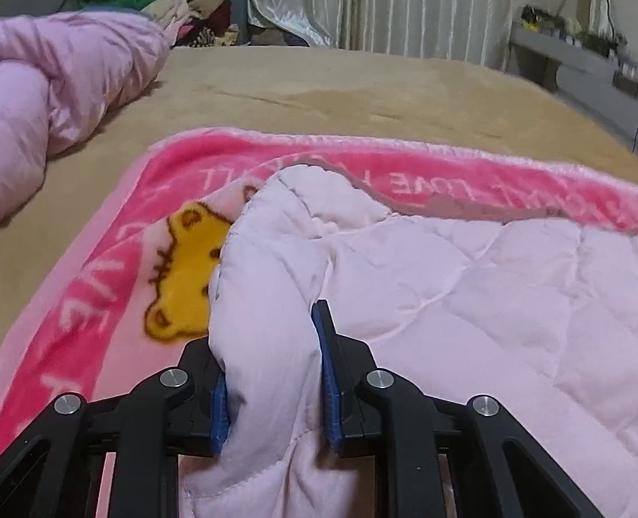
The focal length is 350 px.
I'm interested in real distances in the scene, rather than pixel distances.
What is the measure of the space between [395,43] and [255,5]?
1.010m

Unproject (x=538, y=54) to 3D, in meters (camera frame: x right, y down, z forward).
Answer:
(1.702, -1.438, 1.909)

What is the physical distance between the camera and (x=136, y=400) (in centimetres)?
6.6

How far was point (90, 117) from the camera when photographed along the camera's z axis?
0.508 metres

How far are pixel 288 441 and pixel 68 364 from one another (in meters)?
0.247

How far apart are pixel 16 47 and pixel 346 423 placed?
26.20 inches

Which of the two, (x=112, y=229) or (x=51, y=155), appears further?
(x=51, y=155)

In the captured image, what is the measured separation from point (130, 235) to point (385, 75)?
899 millimetres

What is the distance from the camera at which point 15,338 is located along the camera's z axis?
0.757ft

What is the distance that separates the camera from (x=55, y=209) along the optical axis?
38.7 cm

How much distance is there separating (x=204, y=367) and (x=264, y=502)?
0.040 m

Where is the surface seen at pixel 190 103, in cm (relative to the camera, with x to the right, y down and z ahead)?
(-28.4, -34.7, 69.5)

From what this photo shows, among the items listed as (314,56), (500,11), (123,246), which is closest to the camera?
(123,246)

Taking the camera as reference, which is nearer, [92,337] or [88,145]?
[92,337]

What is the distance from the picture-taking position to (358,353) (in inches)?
3.71

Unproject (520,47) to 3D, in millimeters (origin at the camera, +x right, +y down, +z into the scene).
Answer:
(1642, -1568, 2046)

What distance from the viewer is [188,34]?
131.9 centimetres

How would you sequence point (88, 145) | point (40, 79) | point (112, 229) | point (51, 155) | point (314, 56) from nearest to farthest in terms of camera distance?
point (112, 229) → point (40, 79) → point (51, 155) → point (88, 145) → point (314, 56)

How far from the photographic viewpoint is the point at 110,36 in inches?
20.86

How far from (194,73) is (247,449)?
1.086m

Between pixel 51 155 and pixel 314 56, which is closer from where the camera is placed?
pixel 51 155

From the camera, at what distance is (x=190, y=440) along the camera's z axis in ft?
0.209

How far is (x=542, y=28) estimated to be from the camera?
72.10 inches
